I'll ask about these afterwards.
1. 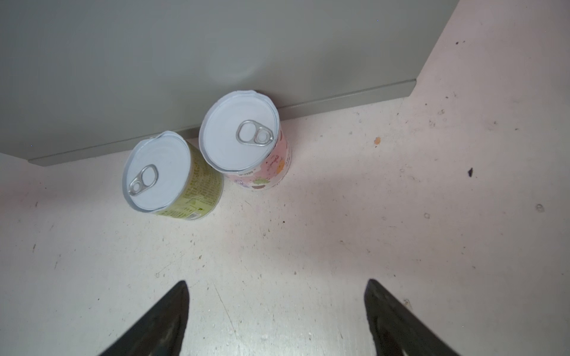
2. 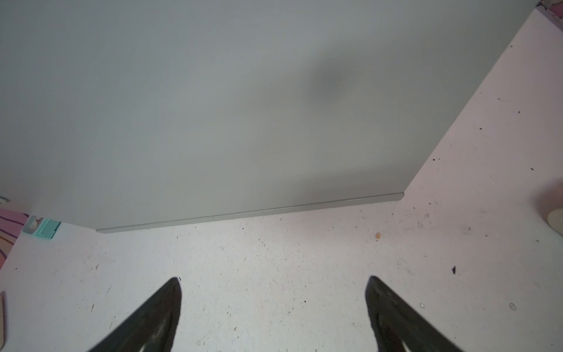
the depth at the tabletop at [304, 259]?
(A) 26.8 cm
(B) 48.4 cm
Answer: (A)
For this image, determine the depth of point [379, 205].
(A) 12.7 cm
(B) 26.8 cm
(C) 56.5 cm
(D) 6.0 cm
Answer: (B)
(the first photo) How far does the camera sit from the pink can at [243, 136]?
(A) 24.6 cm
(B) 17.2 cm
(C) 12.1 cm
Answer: (B)
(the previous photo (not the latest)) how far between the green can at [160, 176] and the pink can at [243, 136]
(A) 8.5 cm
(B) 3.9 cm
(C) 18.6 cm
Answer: (A)
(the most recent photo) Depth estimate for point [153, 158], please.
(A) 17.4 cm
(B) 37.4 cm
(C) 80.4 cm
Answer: (A)
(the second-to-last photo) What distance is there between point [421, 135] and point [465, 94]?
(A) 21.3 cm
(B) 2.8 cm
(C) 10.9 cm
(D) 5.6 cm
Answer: (D)
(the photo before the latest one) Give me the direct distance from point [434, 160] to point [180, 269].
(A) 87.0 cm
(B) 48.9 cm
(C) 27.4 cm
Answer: (C)
